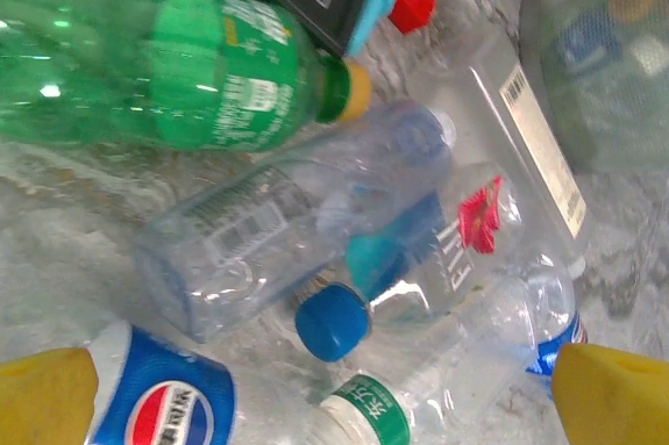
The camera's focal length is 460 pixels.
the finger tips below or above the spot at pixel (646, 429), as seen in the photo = above
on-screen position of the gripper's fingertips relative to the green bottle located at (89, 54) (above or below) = below
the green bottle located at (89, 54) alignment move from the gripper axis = 3 inches to the left; 2 inches up
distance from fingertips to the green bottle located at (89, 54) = 4 inches
